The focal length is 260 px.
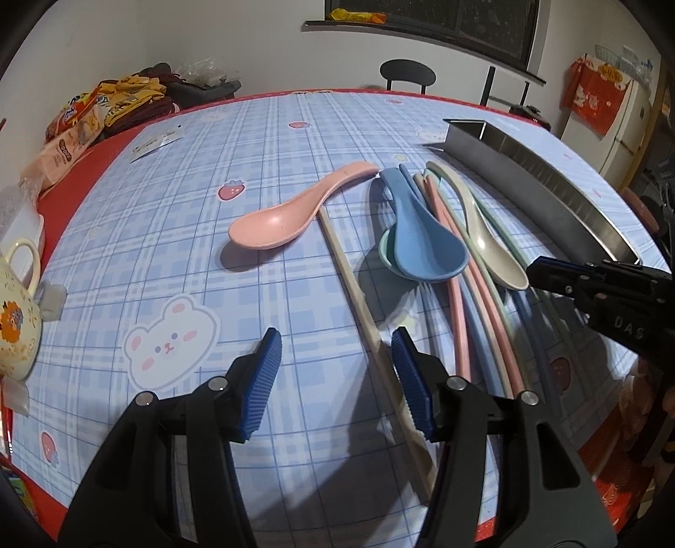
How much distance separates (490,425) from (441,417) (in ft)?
0.06

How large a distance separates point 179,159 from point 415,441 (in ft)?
1.15

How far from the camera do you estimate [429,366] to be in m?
0.09

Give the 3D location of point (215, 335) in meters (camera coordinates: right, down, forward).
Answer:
(-0.067, 0.036, 0.129)

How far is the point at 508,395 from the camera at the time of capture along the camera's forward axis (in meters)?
0.10

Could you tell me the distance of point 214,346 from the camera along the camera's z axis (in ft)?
0.41

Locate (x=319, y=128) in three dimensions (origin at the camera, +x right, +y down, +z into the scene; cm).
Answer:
(-2.3, -18.2, 29.8)

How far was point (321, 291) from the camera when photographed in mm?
150

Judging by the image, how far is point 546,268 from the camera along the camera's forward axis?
0.448 feet

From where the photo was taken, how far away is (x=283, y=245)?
0.559ft

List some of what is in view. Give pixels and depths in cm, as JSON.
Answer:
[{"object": "cream chopstick", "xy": [359, 295], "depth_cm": 14.4}]

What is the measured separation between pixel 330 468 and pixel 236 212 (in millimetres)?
184

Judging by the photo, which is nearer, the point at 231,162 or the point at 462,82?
the point at 231,162

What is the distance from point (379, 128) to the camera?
308 millimetres

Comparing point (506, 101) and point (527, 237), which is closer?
point (527, 237)

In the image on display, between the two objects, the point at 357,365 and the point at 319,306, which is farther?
the point at 319,306

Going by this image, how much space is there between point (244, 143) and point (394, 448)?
12.65 inches

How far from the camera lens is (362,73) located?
38.84 inches
